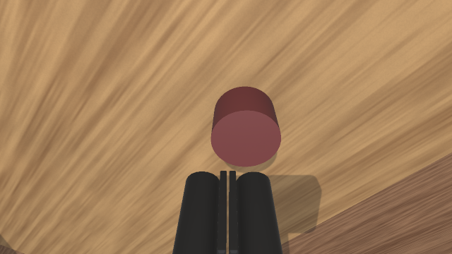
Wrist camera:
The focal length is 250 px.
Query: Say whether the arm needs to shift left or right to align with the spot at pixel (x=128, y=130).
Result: Left.
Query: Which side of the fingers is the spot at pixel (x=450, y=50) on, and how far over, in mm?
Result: Right by 115 millimetres.
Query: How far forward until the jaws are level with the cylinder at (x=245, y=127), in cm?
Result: 4.5 centimetres.
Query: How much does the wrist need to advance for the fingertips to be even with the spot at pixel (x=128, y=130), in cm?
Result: 7.3 centimetres.
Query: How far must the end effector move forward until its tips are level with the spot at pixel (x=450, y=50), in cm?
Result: 7.2 centimetres.
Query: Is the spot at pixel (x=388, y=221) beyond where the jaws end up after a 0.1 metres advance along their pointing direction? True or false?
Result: False.
